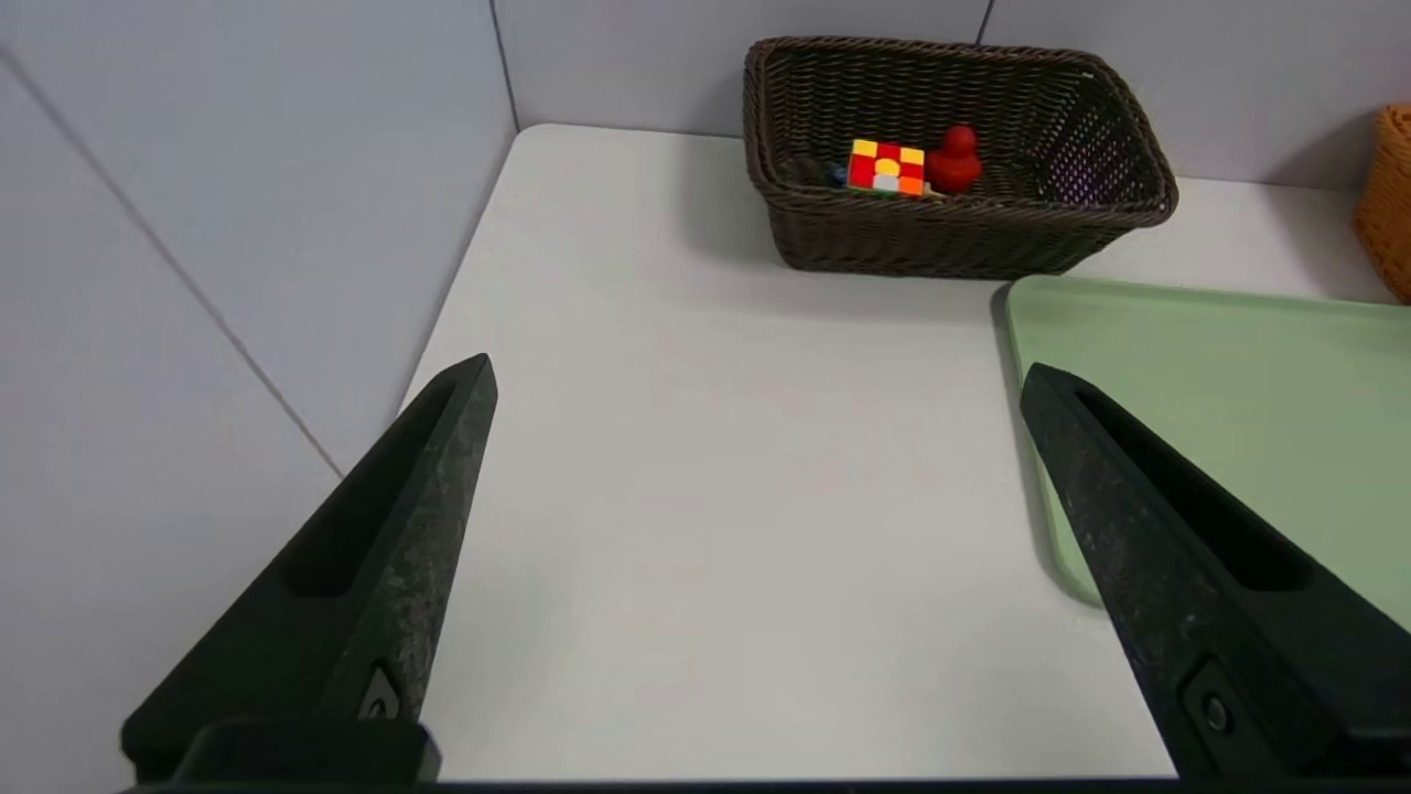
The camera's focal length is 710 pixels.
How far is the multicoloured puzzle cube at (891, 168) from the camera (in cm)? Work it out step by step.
Real span ≈ 5.6 cm
Opposite edges: (849, 162), (924, 173)
Span in the image = sqrt((924 - 849)^2 + (173 - 162)^2) = 76 px
Distance = focal length * real span / span in the image = 710 * 5.6 / 76 = 52.3 cm
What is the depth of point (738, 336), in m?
0.524
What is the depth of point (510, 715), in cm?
37.0
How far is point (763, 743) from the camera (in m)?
0.365
